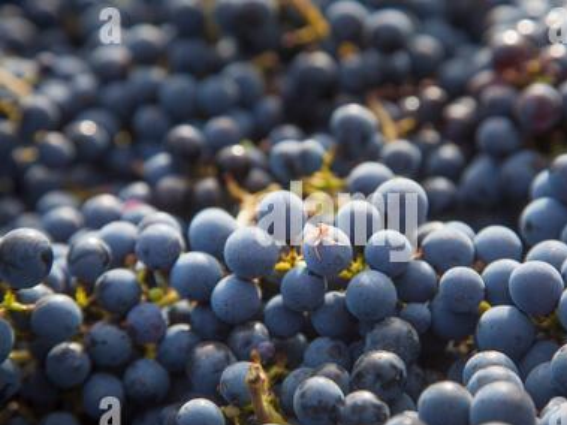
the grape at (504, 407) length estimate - 1.3 cm
